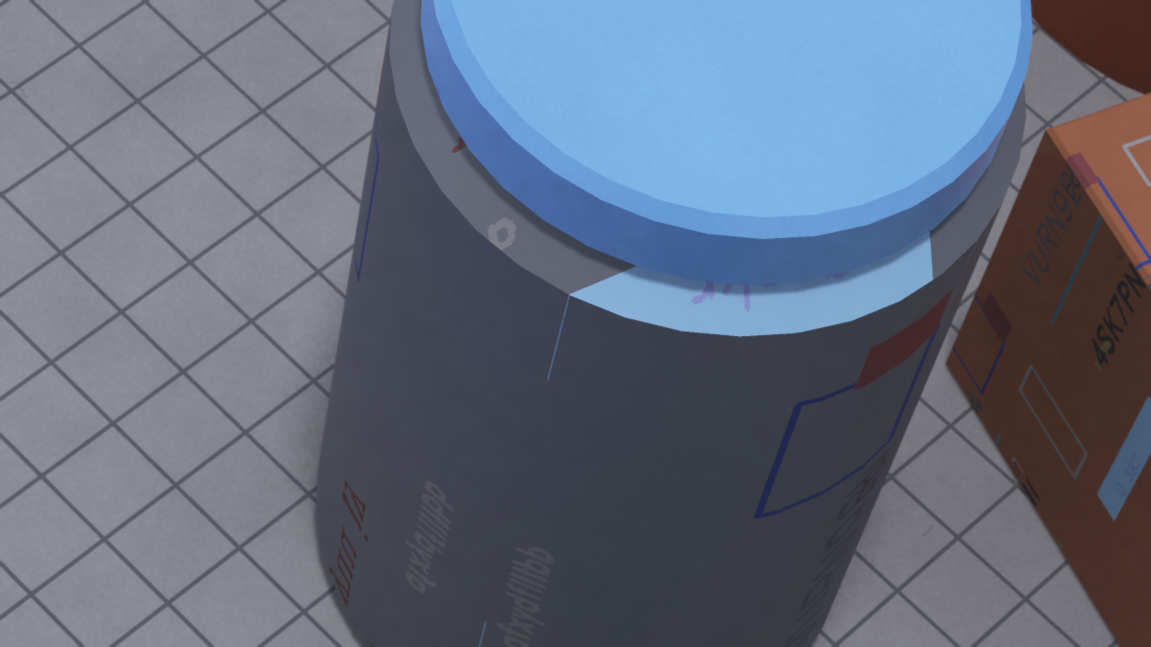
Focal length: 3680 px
Guess how far the point at column 744, row 555 is from the lens. (in inches) Just the number.
21.3
Guess how far the point at column 351, row 559 is from the lens. (in inches) Just the number.
23.1
Guess how far the point at column 493, row 457 is from the lens. (in inches) Just the number.
20.7
Guess how far the point at column 1149, row 385 is from the lens. (in inches) Just the number.
22.9
Guess how far the point at column 1015, row 250 is from the lens. (in inches) Just the number.
24.0
Guess how far the point at column 397, row 610 is from the lens. (in inches) Just the number.
22.8
Could you estimate how far the point at column 506, row 429 is from the camera in inches? Just the number.
20.4
